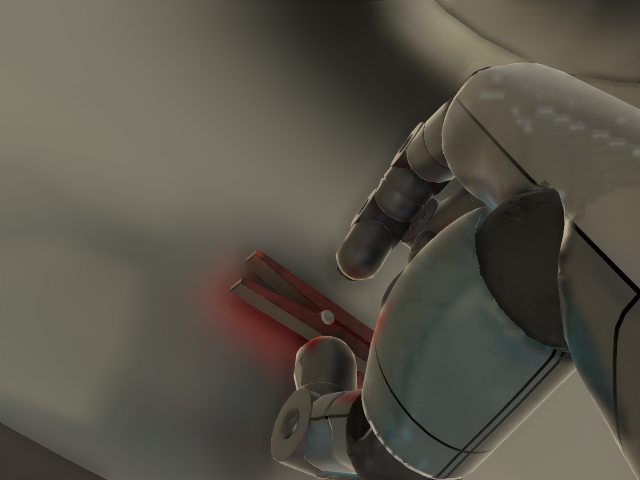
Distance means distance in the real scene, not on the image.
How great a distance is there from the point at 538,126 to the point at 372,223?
0.365 ft

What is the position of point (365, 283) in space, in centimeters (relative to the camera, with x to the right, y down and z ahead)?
(2.1, 2.0, 24.3)

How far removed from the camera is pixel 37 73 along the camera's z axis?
0.509ft

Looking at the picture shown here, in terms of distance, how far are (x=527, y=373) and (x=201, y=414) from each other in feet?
0.395

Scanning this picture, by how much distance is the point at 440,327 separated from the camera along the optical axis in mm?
99

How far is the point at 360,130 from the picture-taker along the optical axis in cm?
28.5

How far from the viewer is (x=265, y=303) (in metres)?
0.195

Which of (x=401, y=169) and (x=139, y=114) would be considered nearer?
(x=139, y=114)

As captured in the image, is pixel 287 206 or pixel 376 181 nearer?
pixel 287 206

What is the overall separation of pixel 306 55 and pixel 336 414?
0.640ft

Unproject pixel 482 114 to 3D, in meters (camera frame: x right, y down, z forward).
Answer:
(0.039, -0.030, 0.127)

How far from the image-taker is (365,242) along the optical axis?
210mm

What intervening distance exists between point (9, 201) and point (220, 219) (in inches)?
3.04

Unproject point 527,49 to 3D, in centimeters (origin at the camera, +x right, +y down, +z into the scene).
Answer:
(15.6, -14.3, 39.5)

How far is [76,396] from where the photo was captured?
15.4cm

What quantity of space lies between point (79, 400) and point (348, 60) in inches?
8.84

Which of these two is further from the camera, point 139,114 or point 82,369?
point 139,114

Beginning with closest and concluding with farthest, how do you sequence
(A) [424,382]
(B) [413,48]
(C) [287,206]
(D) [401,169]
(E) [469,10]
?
(A) [424,382] < (D) [401,169] < (C) [287,206] < (B) [413,48] < (E) [469,10]

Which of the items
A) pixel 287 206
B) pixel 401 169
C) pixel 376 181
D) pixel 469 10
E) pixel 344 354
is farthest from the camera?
pixel 469 10

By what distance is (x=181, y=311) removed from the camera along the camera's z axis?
0.185 meters

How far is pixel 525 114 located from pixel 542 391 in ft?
0.185

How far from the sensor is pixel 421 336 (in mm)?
102

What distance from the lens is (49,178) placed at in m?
0.157
